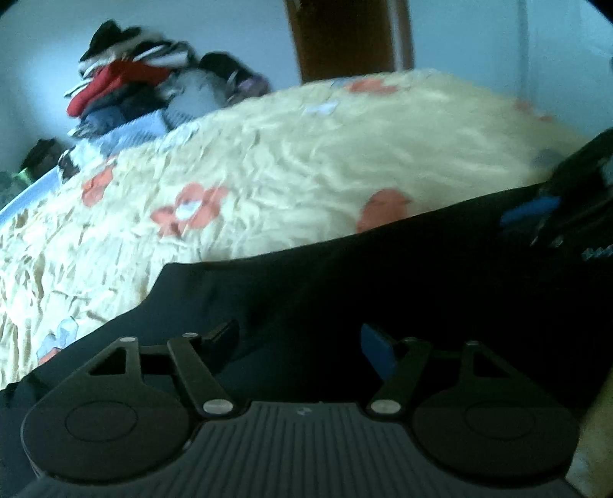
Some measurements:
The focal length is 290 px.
**Distance from camera to the yellow floral bed at (268, 161) minus distance to the black pants at (345, 284): what is it in m? Leave out the unit.**
0.159

**How much distance separates the camera from the surface at (302, 111) in m? Leave out the unit.**
0.424

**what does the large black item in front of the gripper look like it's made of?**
soft fabric

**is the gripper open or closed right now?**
the gripper is open, with its two fingers apart.

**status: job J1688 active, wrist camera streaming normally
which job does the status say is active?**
the active job is J1688.

**Check the photo: how much farther is the surface at (383, 41) than the surface at (107, 182) in m? Leave out the unit.**
1.407

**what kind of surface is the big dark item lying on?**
a pale yellow floral cover

**Which is nearest the camera out of the surface at (246, 263) and the surface at (118, 51)?**
surface at (246, 263)

